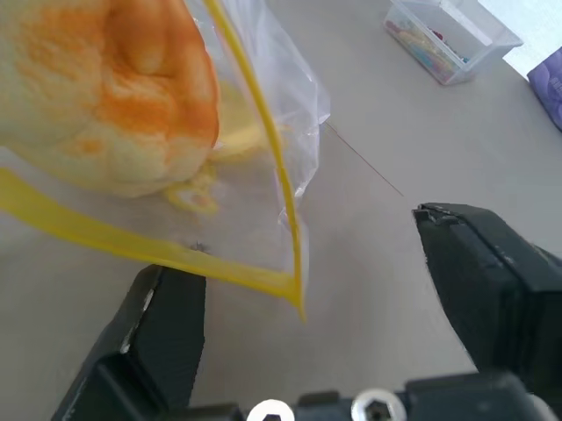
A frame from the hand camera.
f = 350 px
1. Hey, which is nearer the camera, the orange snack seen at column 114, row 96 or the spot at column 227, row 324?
the orange snack seen at column 114, row 96
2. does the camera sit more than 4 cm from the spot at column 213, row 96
yes
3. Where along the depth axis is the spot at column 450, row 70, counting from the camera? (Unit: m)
0.305 m
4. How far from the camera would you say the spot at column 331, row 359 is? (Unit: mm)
107 mm
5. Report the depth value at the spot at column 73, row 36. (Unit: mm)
63 mm
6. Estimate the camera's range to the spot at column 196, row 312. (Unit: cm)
8.3 cm
